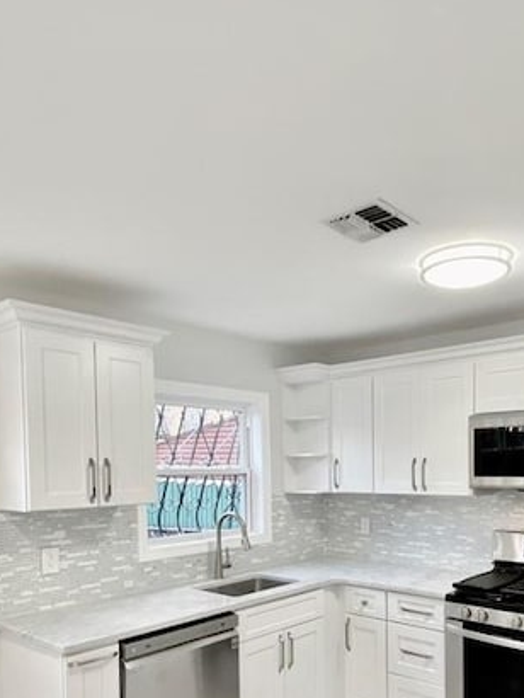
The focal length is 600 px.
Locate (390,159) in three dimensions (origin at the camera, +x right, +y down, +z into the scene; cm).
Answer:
(39, -52, 187)

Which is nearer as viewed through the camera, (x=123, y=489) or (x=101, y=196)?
(x=101, y=196)

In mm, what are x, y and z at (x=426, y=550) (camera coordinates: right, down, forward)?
(1123, 1379, 3765)

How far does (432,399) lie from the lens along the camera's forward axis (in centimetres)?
360

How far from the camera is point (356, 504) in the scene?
428 cm

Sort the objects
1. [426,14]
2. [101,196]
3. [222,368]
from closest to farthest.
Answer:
[426,14], [101,196], [222,368]

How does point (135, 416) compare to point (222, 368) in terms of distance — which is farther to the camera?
point (222, 368)

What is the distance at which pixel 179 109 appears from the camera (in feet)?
5.54

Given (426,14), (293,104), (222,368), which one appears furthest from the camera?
(222,368)

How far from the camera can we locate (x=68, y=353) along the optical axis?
2.94 m

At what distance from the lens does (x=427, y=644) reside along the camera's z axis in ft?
9.76

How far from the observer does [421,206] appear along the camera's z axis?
7.13 feet

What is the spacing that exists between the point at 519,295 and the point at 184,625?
247cm

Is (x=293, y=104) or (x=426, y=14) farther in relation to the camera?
(x=293, y=104)

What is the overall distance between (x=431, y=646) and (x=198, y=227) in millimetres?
2427

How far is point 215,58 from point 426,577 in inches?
117

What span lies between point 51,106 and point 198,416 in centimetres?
251

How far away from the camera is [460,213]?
2.21m

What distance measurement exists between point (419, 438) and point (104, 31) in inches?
110

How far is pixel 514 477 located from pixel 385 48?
238cm

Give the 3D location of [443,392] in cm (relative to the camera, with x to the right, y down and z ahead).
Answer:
(111, 29, 356)

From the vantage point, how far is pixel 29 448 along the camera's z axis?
2.73 metres

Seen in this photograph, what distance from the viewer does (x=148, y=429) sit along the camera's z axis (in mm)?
3173
